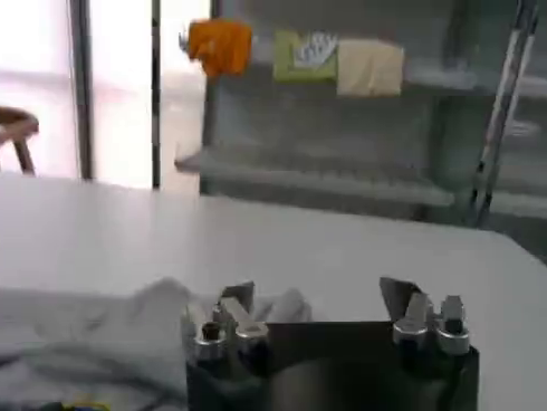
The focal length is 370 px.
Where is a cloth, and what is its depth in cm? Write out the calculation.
Pixel: (370, 60)
Edge pixels: (338, 67), (402, 67)
Apparent size = 402 - 338 = 64 px
Real size ~ 18.7 cm
Depth = focal length * real size / apparent size = 370 * 18.7 / 64 = 108.1 cm
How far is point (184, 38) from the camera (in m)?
1.12
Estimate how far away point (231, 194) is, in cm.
157.2
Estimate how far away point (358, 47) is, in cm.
107.6
